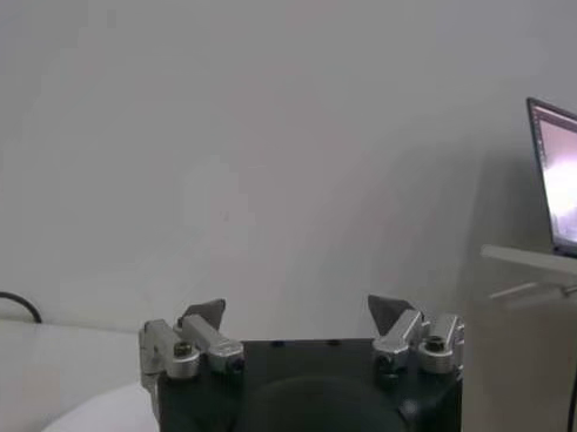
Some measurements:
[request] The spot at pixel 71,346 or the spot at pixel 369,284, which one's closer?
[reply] spot at pixel 71,346
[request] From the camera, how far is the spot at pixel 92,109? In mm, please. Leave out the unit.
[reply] 525
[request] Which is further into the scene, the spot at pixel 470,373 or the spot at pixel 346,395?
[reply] spot at pixel 470,373
